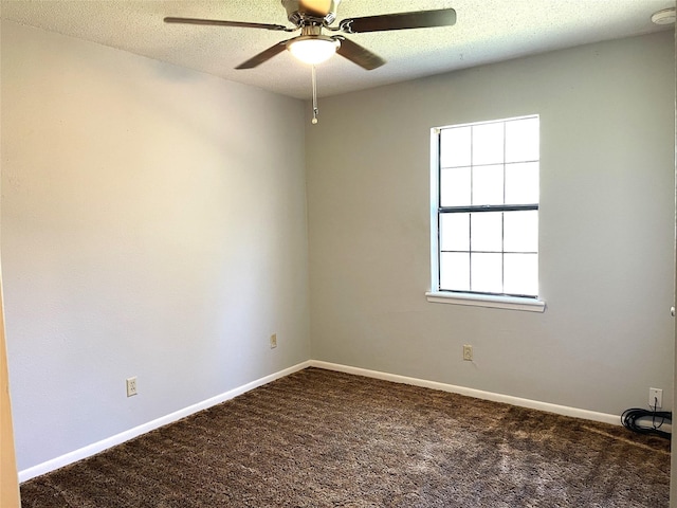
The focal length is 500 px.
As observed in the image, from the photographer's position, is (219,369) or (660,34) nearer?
(660,34)

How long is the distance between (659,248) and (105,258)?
3.39 metres

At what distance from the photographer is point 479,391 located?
12.4 feet

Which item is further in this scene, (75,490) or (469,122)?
(469,122)

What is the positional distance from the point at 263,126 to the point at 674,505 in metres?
3.95

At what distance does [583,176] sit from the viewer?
324 cm

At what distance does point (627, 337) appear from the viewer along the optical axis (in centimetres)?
315

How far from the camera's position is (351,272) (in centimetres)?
438

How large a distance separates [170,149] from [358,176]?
1.57 m

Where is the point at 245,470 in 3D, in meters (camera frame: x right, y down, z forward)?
(-0.51, 1.20, 2.75)

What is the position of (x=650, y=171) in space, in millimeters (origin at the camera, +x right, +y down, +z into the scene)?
(1893, -498, 3012)

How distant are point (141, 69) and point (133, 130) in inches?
16.1

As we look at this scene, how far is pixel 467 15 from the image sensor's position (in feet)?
8.68

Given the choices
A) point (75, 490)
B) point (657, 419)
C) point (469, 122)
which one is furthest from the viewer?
point (469, 122)

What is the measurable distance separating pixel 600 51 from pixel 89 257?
11.2 feet

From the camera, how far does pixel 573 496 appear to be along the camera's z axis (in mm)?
2414

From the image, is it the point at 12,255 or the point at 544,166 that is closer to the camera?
the point at 12,255

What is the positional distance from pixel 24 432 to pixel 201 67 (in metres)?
2.52

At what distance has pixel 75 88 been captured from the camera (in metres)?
2.89

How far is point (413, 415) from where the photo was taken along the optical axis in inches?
136

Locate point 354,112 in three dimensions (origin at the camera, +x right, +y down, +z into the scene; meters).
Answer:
(0.14, -1.21, 4.23)

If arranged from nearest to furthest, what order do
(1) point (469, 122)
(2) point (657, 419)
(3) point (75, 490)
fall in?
(3) point (75, 490)
(2) point (657, 419)
(1) point (469, 122)

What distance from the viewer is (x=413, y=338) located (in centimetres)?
407
